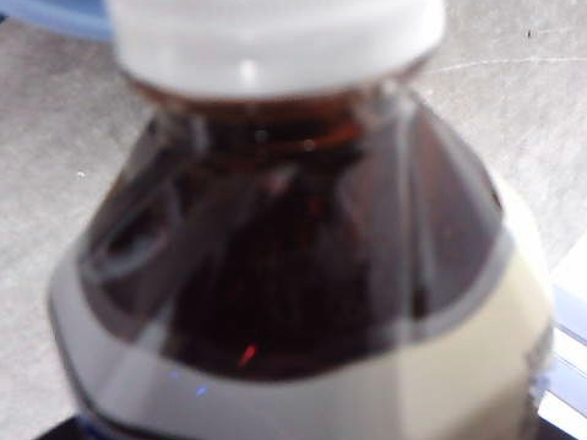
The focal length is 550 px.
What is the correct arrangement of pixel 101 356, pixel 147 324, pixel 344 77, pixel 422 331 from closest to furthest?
pixel 101 356
pixel 147 324
pixel 344 77
pixel 422 331

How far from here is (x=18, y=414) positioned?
0.240m

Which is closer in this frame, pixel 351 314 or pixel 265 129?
pixel 265 129

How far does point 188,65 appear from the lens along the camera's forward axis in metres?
0.152

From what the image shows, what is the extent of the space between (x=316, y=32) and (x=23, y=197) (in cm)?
11.7

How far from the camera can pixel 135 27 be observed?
5.54 inches

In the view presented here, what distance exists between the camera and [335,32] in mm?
205

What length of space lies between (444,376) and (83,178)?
15.5cm

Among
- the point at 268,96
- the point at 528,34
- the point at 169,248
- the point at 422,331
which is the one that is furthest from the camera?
the point at 528,34

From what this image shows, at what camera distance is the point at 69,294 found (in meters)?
0.148

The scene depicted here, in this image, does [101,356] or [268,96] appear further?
[268,96]

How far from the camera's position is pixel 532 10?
351mm

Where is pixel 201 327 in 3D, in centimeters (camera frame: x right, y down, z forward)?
(-1.8, 2.1, 10.7)

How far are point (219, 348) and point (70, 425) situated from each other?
29 millimetres

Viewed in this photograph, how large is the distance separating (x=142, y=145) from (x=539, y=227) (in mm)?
470

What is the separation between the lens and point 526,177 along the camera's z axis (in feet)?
1.565

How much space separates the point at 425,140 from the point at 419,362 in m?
0.252

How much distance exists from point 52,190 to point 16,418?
10.8cm

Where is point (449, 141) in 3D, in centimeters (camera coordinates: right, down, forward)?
(10.2, -5.2, 36.0)

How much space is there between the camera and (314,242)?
238 millimetres

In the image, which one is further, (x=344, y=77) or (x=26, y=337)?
(x=344, y=77)

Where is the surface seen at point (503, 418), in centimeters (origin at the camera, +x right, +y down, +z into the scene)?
(3.2, 3.0, 8.4)

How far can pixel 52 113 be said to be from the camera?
0.186 metres
